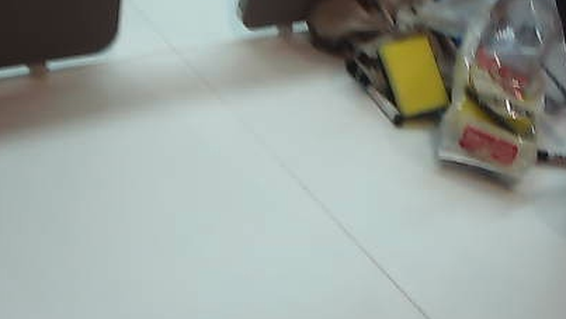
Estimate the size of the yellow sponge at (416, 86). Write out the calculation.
Real span ≈ 10.9 cm
Opposite edges: (401, 39), (425, 112)
Span in the image = sqrt((425 - 401)^2 + (112 - 39)^2) = 77 px
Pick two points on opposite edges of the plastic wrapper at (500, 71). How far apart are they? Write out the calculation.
Real span ≈ 12.5 cm
Opposite edges: (457, 61), (543, 81)
Span in the image = sqrt((543 - 457)^2 + (81 - 61)^2) = 88 px
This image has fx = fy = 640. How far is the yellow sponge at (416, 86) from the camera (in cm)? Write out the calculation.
Depth = focal length * real span / span in the image = 640 * 10.9 / 77 = 90.6 cm
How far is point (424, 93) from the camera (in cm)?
90.0
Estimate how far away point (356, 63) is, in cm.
96.7
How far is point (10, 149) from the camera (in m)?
0.689
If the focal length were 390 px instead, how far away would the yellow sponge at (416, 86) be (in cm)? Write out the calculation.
Depth = focal length * real span / span in the image = 390 * 10.9 / 77 = 55.2 cm
